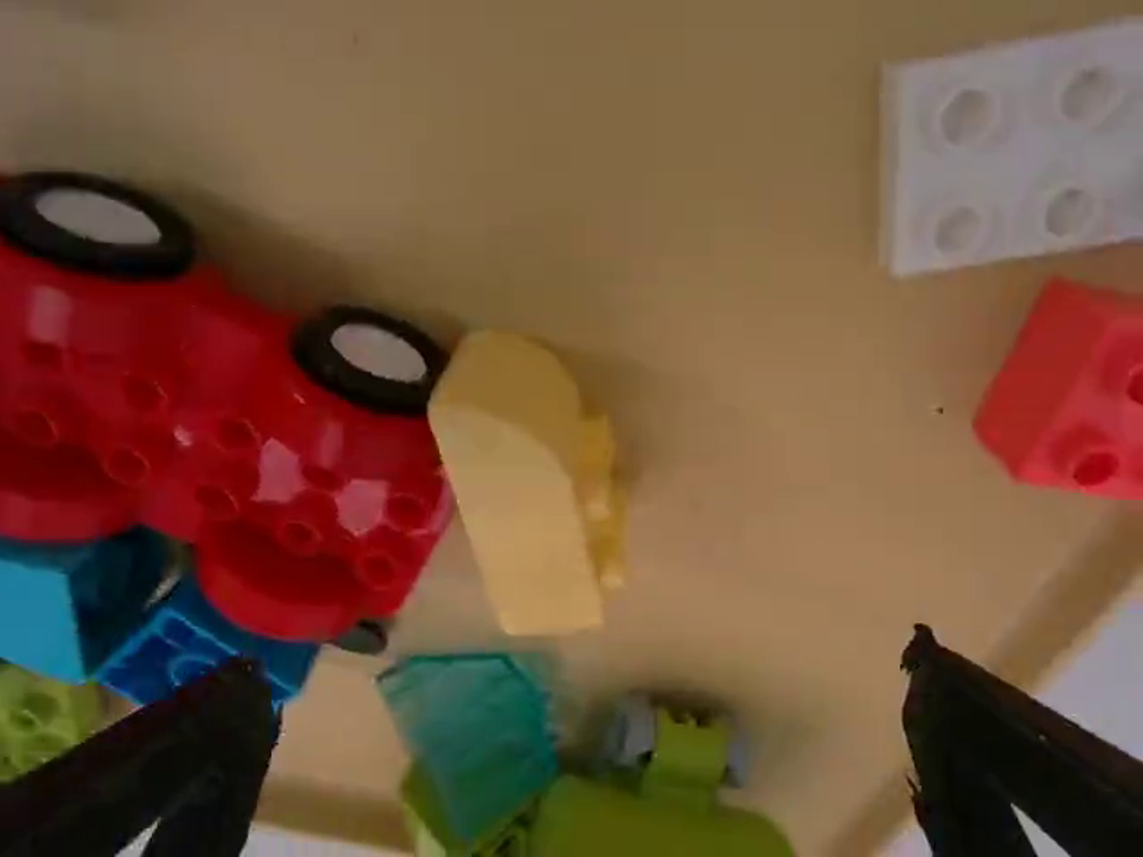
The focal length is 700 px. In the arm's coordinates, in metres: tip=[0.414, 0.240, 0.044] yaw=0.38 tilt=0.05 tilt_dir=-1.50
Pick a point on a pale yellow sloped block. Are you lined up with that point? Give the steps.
Pale yellow sloped block: pixel (518, 491)
Spot straight below the gripper: (592, 553)
Gap right in the image ≈ -0.012 m
Gap up in the image ≈ 0.012 m
Image right, in the arm's axes = (cos(yaw), sin(yaw)) = (cos(0.38), sin(0.38)) = (0.929, 0.371)
Image up, in the arm's axes = (-sin(yaw), cos(yaw)) = (-0.371, 0.929)
Move = gap right * image right + gap up * image up = -0.012 * (0.929, 0.371) + 0.012 * (-0.371, 0.929) = (-0.016, 0.007) m
Goal = tip + move = (0.414, 0.240) + (-0.016, 0.007) = (0.398, 0.247) m
Distance to move = sqrt((-0.016)^2 + 0.007^2) = 0.017 m
Lined up (within 0.02 m)? 0.017 < 0.02, so yes
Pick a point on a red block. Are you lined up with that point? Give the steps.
Red block: pixel (1074, 391)
Spot straight below the gripper: (592, 553)
Gap right in the image ≈ 0.080 m
Gap up in the image ≈ 0.026 m
Image right, in the arm's axes = (cos(yaw), sin(yaw)) = (cos(0.38), sin(0.38)) = (0.929, 0.371)
Image up, in the arm's axes = (-sin(yaw), cos(yaw)) = (-0.371, 0.929)
Move = gap right * image right + gap up * image up = 0.080 * (0.929, 0.371) + 0.026 * (-0.371, 0.929) = (0.065, 0.054) m
Goal = tip + move = (0.414, 0.240) + (0.065, 0.054) = (0.479, 0.294) m
Distance to move = sqrt(0.065^2 + 0.054^2) = 0.085 m
Lined up (within 0.02 m)? 0.085 >= 0.02, so no
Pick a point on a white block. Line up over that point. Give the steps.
White block: pixel (1017, 143)
Spot straight below the gripper: (592, 553)
Gap right in the image ≈ 0.066 m
Gap up in the image ≈ 0.064 m
Image right, in the arm's axes = (cos(yaw), sin(yaw)) = (cos(0.38), sin(0.38)) = (0.929, 0.371)
Image up, in the arm's axes = (-sin(yaw), cos(yaw)) = (-0.371, 0.929)
Move = gap right * image right + gap up * image up = 0.066 * (0.929, 0.371) + 0.064 * (-0.371, 0.929) = (0.038, 0.084) m
Goal = tip + move = (0.414, 0.240) + (0.038, 0.084) = (0.452, 0.324) m
Distance to move = sqrt(0.038^2 + 0.084^2) = 0.092 m
Lined up to begin with (within 0.02 m)? 0.092 >= 0.02, so no
